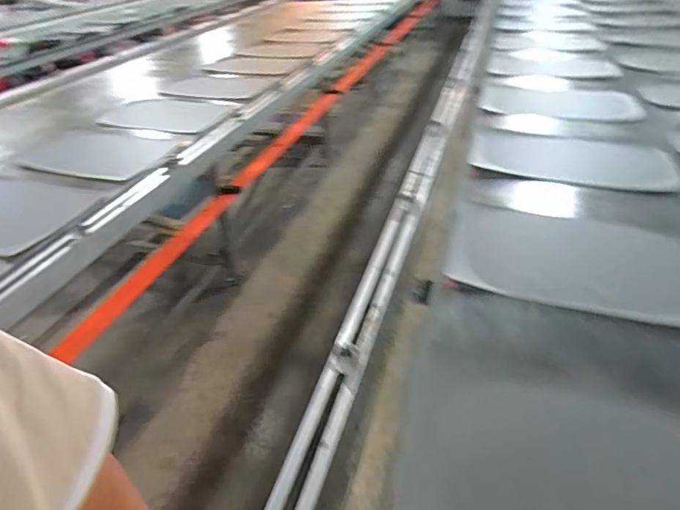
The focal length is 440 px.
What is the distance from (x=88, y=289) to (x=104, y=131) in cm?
91.6

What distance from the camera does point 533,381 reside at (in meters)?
0.70

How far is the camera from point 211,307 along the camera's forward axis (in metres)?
2.13

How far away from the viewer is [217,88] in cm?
199.2

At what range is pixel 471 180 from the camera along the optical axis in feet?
4.21

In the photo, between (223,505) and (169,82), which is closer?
(223,505)

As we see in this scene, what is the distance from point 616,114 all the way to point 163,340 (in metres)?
1.78

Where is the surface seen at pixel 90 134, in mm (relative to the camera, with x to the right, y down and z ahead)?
(-904, -436, 1531)

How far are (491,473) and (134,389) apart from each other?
1445 mm

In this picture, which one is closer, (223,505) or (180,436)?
(223,505)

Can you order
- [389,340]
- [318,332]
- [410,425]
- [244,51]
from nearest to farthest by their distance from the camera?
[410,425] < [389,340] < [318,332] < [244,51]

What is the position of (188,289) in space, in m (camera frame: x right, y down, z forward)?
(-0.750, 0.171, 2.130)

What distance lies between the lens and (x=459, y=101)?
1821mm

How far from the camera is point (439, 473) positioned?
59.7 cm

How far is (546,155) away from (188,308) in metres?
1.60

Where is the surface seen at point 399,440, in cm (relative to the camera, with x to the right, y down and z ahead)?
(8.2, 26.5, 63.7)

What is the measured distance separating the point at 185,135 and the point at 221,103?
0.45 meters

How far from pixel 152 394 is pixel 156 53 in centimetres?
174.8

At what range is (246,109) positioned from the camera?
189.1 cm

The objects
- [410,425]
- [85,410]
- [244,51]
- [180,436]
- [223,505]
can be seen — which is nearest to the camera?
[85,410]

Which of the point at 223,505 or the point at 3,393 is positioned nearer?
the point at 3,393

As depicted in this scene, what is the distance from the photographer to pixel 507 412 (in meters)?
0.67

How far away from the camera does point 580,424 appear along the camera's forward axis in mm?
649
